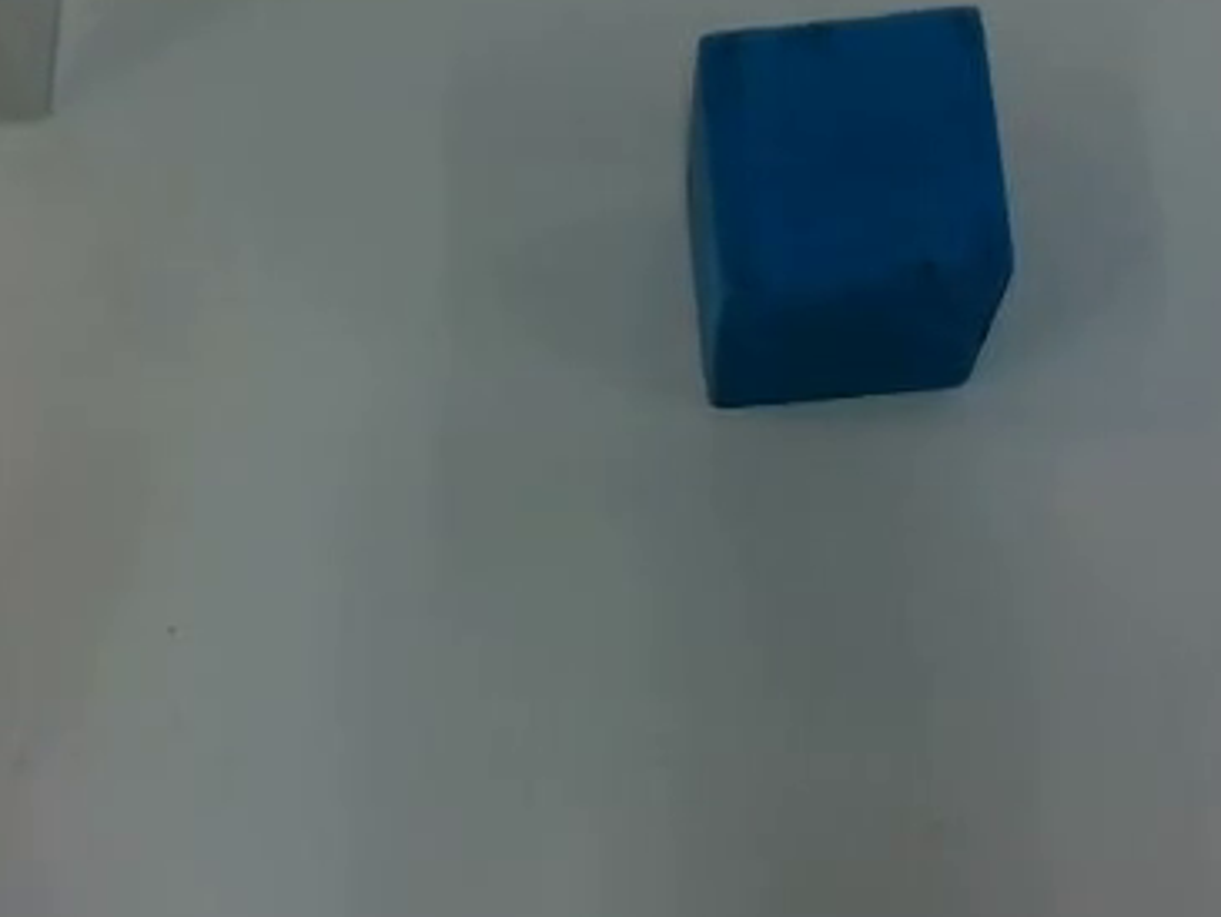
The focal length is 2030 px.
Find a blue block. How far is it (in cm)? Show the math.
Position in the image: (848, 205)
Edges: (828, 23), (867, 396)
Span in the image = √((867 - 828)² + (396 - 23)²) = 375 px
Real span ≈ 6.7 cm
Distance from the camera = focal length × real span / span in the image = 2030 × 6.7 / 375 = 36.3 cm
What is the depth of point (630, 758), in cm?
37.0
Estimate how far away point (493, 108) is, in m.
0.409
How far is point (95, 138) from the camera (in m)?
0.412
